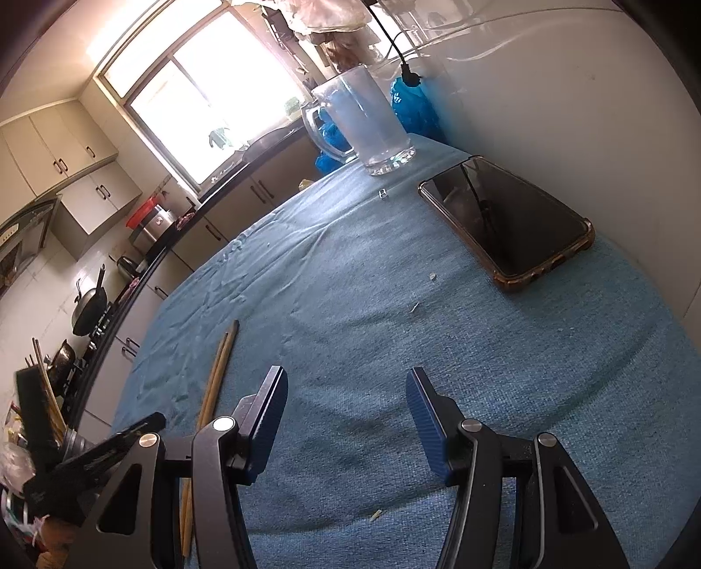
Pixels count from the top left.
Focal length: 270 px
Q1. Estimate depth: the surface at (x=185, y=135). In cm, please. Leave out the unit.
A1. 148.5

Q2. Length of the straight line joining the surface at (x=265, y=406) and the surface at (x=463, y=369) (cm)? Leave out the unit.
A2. 9.2

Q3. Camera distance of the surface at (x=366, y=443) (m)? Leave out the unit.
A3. 0.121

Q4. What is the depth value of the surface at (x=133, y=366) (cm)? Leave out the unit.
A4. 42.9

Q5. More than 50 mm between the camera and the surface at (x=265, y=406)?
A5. yes

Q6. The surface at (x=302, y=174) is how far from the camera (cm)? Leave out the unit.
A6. 127.1

